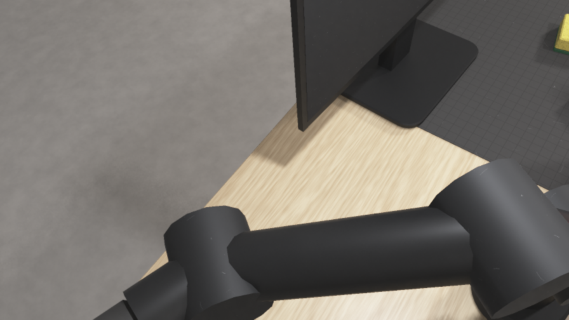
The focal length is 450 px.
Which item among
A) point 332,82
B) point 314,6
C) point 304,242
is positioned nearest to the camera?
point 304,242

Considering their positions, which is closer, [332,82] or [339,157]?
[332,82]

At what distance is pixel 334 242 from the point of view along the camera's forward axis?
0.320m

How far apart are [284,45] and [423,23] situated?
1145mm

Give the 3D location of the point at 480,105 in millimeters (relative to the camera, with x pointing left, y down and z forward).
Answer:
(-296, -83, 676)

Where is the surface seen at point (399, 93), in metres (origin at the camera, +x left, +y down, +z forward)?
(-0.177, -0.103, 0.687)

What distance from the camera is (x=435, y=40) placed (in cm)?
74.8

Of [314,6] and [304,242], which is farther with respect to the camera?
[314,6]

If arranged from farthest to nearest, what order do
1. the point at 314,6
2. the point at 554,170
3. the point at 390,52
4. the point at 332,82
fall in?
the point at 390,52
the point at 554,170
the point at 332,82
the point at 314,6

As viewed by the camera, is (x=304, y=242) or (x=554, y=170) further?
(x=554, y=170)

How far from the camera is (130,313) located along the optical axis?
13.04 inches

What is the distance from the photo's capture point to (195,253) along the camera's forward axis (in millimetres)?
348

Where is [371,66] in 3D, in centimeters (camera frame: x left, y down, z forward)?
(-14.0, -15.0, 72.3)

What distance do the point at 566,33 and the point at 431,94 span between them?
0.248 metres

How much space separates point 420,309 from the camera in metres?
0.513

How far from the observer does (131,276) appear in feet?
4.368

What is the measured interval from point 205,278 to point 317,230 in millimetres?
91

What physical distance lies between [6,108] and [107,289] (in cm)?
93.2

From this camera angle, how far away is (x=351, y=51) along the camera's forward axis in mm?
533

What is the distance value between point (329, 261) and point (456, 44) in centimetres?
55.9

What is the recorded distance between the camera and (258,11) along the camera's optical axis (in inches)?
79.05

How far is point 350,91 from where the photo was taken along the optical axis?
2.280ft

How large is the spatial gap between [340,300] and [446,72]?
40.1 centimetres
